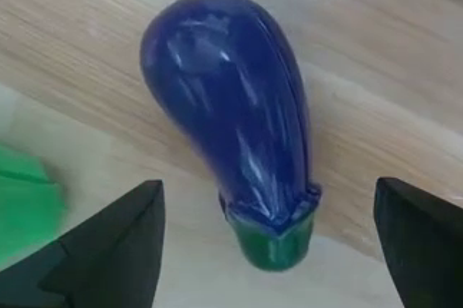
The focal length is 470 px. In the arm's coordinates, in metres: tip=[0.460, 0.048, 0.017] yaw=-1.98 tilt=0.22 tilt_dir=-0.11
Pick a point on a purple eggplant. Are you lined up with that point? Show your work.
Purple eggplant: at (232, 119)
Spot straight below the gripper: (271, 195)
Gap right in the picture: about -0.009 m
Gap up in the picture: about 0.018 m
Picture right, in the arm's axes = (cos(yaw), sin(yaw)) = (cos(-1.98), sin(-1.98)) = (-0.398, -0.917)
Picture up, in the arm's axes = (-sin(yaw), cos(yaw)) = (0.917, -0.398)
Move = gap right * picture right + gap up * picture up = -0.009 * (-0.398, -0.917) + 0.018 * (0.917, -0.398) = (0.020, 0.001) m
Target = tip + move = (0.460, 0.048) + (0.020, 0.001) = (0.480, 0.049) m
Distance to move = sqrt(0.020^2 + 0.001^2) = 0.02002 m
Lined up (within 0.02 m)? 0.02002 >= 0.02, so no
